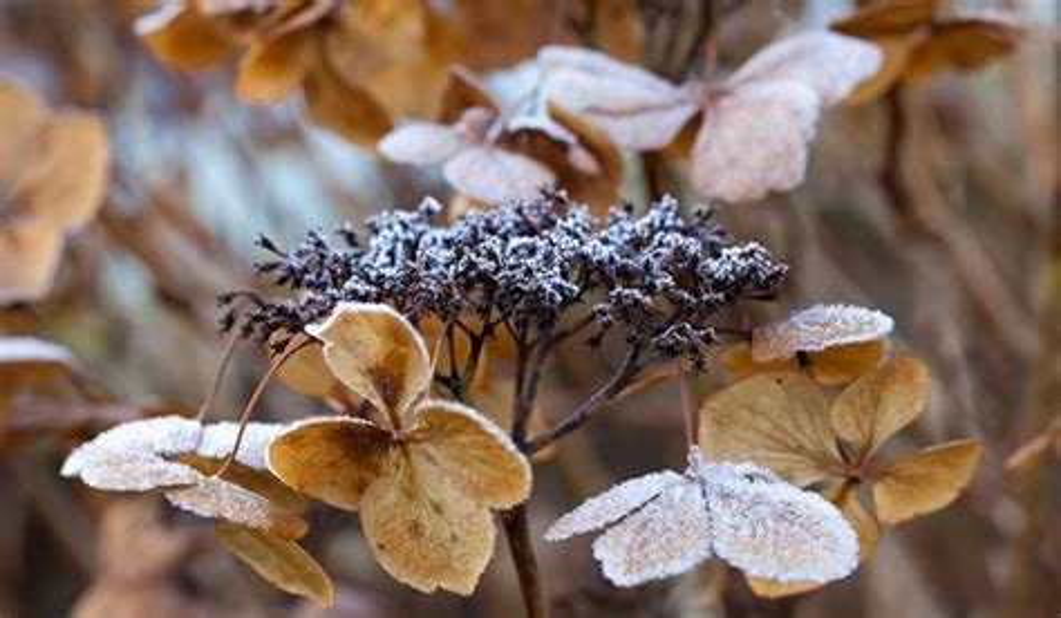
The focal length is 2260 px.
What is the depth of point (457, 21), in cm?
36.0
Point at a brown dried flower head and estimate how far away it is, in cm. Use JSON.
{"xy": [404, 455], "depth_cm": 24.8}
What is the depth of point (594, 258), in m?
0.254
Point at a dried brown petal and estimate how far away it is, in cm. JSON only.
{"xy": [813, 63], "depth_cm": 30.8}
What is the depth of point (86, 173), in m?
0.374
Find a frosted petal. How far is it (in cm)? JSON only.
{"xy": [612, 504], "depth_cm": 24.2}
